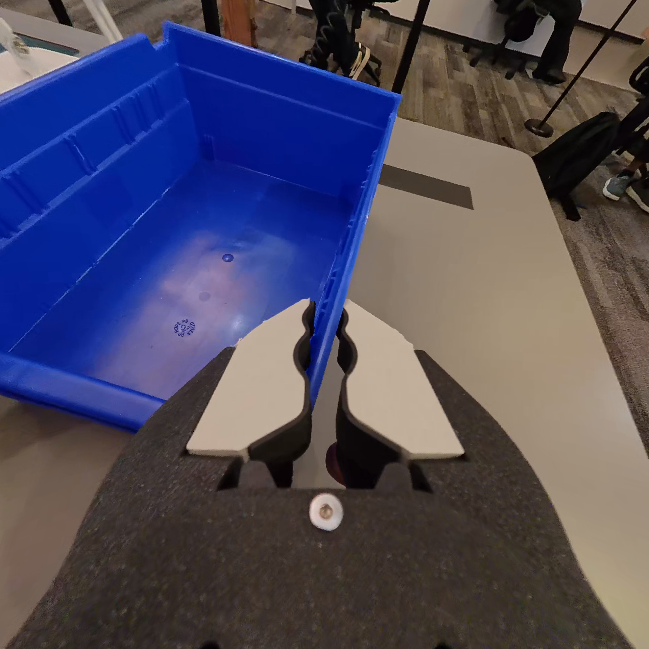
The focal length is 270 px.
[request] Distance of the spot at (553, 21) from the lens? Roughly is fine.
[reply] 111 in.
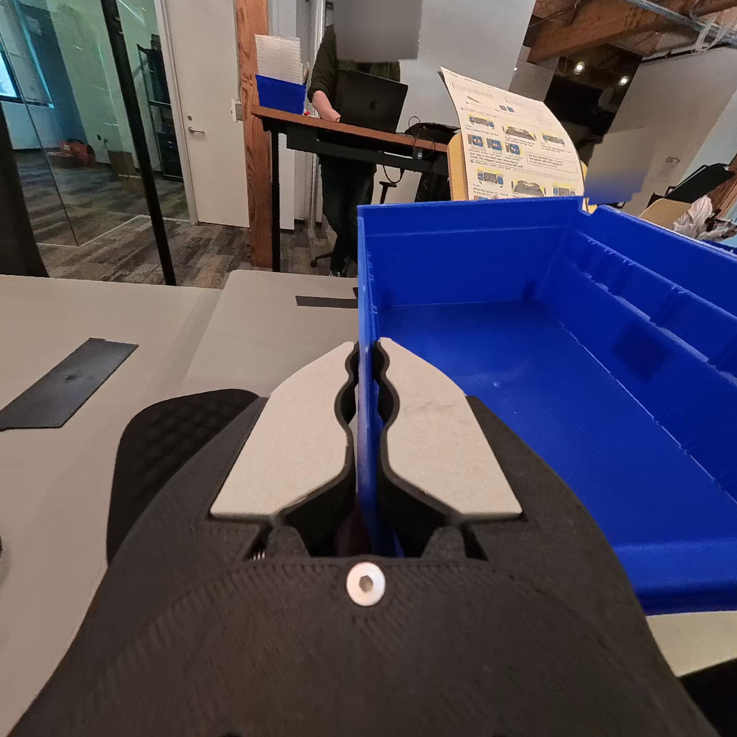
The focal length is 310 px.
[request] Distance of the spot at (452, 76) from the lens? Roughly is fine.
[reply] 26 in.
